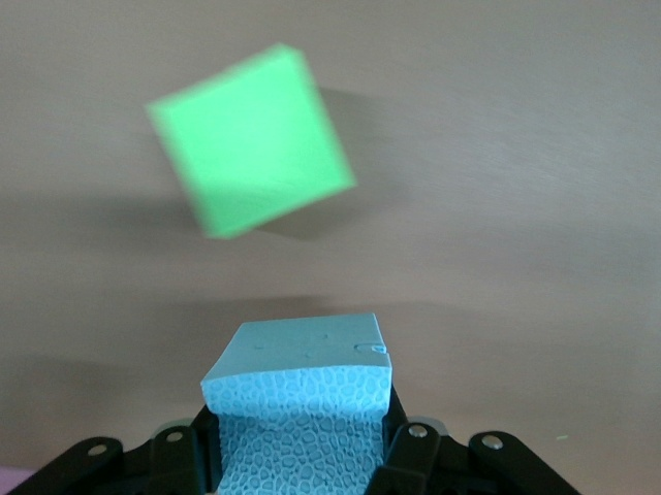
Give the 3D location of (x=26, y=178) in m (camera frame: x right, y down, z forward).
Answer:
(-0.171, -0.039, 0.221)

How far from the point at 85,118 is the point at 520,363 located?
0.283 meters

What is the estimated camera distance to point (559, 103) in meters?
0.211

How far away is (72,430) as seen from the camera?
24.5 centimetres

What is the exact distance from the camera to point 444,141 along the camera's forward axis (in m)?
0.215

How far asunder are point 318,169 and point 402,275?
91 mm

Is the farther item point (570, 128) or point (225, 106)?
point (570, 128)

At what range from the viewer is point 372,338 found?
0.477 ft

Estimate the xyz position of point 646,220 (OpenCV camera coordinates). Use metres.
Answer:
(0.173, -0.016, 0.219)

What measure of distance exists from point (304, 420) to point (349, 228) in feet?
0.395

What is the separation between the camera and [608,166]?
0.215m

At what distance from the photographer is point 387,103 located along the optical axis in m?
0.212

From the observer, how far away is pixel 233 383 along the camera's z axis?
0.122m

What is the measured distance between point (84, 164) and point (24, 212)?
0.046m

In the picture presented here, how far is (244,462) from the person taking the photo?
0.121m

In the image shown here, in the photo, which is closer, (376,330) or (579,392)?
(376,330)

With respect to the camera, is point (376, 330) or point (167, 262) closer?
point (376, 330)

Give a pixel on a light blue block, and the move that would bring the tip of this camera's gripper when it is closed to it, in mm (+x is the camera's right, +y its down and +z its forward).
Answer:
(300,413), offset (1, -9, -41)
